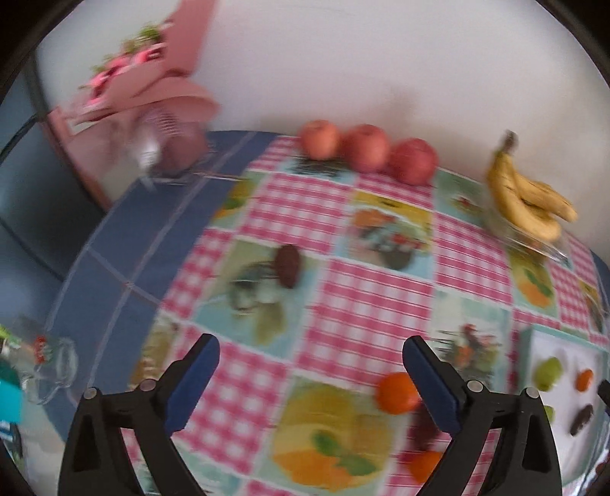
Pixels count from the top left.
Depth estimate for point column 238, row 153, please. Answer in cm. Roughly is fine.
I'd estimate 37cm.
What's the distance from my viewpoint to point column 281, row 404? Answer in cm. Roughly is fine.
I'd say 18cm.
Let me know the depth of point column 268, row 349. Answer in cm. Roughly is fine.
Approximately 21cm.
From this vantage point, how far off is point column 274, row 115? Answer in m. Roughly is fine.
Estimated at 0.38m.
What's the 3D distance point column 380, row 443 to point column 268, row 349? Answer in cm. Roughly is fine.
Around 14cm, point to point.
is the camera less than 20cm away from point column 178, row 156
no
